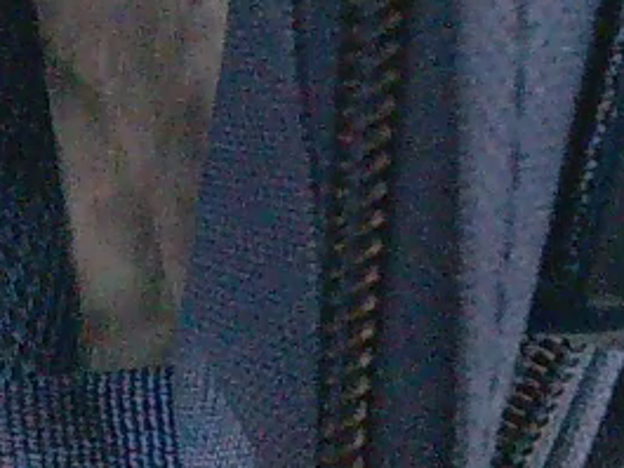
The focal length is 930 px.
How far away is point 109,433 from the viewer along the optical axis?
119mm

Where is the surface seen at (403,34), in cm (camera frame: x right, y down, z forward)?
(0.6, -1.3, 5.9)

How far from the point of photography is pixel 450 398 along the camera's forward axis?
6.0 centimetres

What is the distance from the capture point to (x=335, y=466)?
0.204 feet

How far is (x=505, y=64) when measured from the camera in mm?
59

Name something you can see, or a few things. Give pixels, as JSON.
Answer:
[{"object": "student bag", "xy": [523, 24]}]

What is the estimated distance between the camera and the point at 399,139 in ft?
0.20

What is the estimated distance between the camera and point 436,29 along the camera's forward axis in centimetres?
5.8

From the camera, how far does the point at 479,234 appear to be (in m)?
0.06

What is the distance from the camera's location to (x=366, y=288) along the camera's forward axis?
61 millimetres
